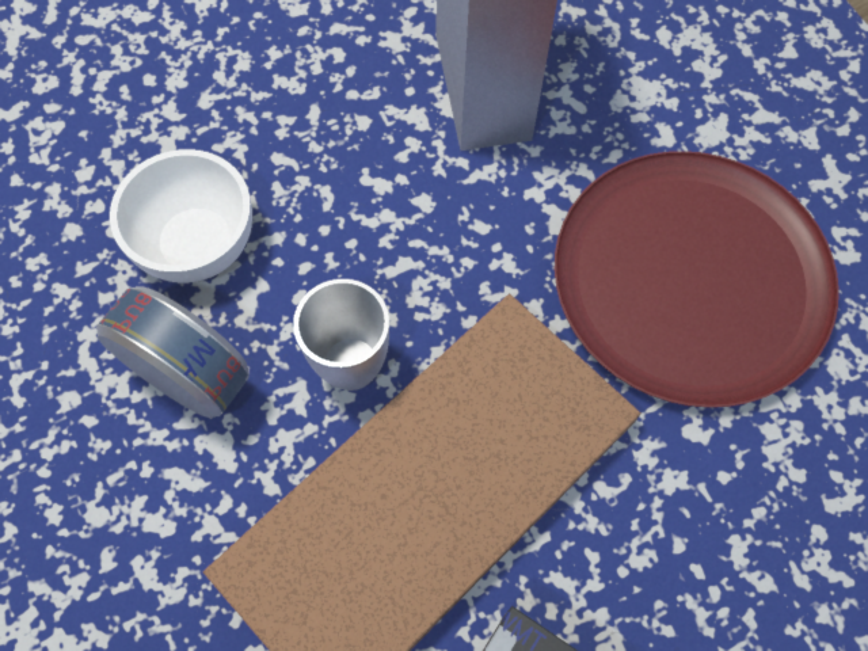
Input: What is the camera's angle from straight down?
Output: 22°
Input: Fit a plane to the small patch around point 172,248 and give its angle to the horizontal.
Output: 0°
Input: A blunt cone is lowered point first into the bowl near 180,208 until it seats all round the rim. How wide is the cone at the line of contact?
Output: 7.7 cm
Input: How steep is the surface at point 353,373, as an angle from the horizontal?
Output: 87°
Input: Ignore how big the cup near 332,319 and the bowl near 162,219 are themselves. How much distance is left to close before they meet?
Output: 6.8 cm
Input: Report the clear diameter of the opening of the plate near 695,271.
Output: 17.6 cm
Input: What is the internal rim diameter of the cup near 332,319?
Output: 4.8 cm
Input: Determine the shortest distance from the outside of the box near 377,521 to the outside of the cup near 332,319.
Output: 1.7 cm
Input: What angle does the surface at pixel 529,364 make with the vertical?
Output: 90°
